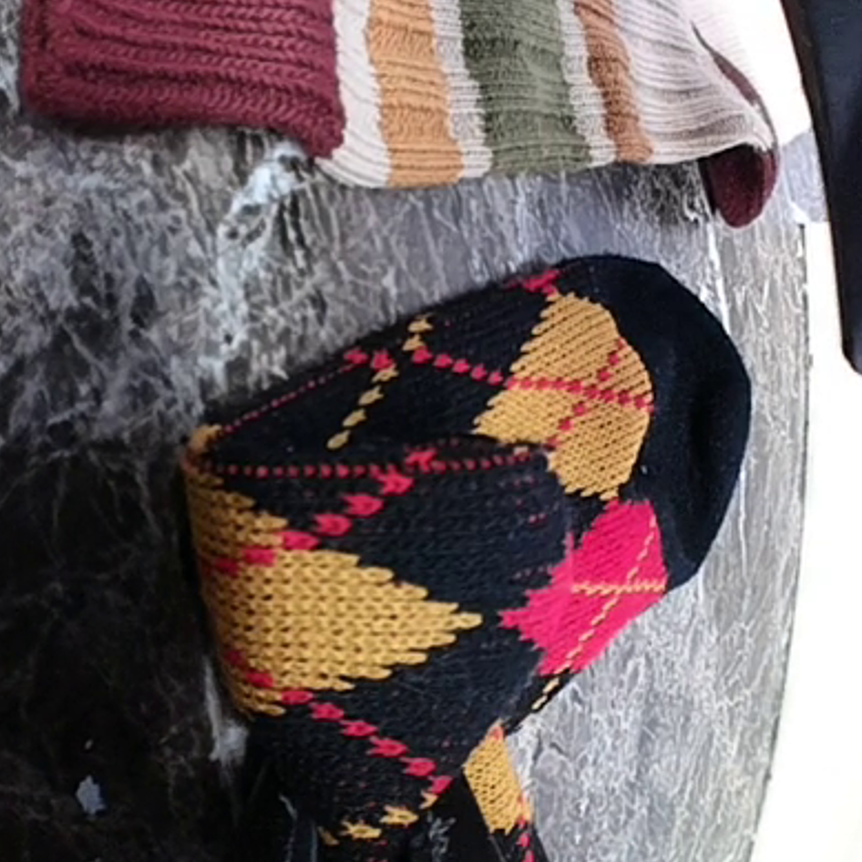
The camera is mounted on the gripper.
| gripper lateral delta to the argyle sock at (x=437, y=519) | right: 0.3 in |
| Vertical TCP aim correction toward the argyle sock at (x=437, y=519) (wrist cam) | up |
